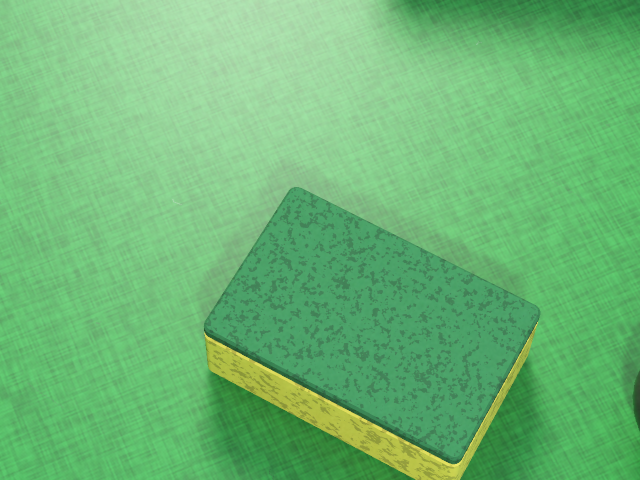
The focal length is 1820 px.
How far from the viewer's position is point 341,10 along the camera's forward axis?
783 mm

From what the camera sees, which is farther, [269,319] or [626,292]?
[626,292]

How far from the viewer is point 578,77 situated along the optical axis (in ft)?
2.527

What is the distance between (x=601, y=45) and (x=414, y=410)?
206 millimetres

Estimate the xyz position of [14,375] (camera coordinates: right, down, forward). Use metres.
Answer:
(-0.118, 0.052, 0.706)

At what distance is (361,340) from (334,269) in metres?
0.030

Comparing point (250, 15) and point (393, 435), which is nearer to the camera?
point (393, 435)

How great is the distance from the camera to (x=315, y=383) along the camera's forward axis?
663 millimetres

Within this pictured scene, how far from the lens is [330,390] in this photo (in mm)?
662

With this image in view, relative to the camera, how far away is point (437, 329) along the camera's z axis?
2.208ft

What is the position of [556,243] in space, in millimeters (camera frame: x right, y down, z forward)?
(95, 1, 735)

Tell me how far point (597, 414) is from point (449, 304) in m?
0.077

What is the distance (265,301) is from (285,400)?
0.041 meters

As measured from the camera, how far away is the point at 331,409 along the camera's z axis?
2.204ft

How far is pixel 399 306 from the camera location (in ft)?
2.221

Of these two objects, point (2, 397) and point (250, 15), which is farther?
point (250, 15)

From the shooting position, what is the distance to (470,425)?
2.154ft
